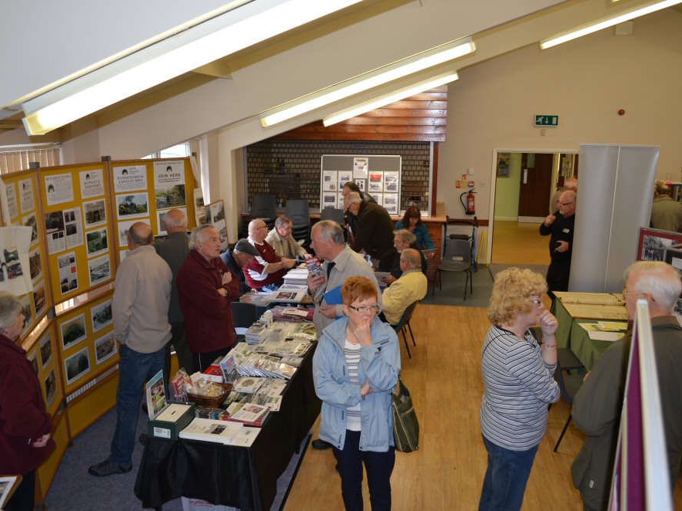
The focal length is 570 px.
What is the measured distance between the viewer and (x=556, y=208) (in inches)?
337

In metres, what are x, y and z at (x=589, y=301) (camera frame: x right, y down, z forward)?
(2.60, 0.48, 5.93)

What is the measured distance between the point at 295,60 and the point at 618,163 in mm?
3702

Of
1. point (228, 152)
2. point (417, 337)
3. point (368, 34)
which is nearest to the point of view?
point (368, 34)

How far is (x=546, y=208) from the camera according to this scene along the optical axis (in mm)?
17824

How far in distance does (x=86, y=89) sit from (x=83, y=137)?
3.44m

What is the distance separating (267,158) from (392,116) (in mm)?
2863

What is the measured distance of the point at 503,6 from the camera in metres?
4.86

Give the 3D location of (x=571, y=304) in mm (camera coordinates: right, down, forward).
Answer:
(2378, 506, 5858)

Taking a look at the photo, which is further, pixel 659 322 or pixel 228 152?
pixel 228 152

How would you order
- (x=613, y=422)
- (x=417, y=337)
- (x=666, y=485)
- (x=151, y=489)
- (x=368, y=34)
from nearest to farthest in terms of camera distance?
1. (x=666, y=485)
2. (x=613, y=422)
3. (x=151, y=489)
4. (x=368, y=34)
5. (x=417, y=337)

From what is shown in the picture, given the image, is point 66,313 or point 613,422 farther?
point 66,313

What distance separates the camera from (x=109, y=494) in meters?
4.27

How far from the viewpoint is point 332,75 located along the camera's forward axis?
541cm

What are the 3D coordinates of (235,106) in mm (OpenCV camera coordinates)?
(-1097, -1549, 5880)

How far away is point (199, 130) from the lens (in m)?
6.13

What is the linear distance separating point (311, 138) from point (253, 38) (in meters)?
9.05

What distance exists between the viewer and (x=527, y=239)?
49.4 ft

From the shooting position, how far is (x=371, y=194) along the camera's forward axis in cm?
1159

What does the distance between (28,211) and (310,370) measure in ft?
8.18

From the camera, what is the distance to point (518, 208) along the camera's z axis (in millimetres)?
17996

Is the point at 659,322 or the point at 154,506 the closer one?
the point at 659,322

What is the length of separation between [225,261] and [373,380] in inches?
141
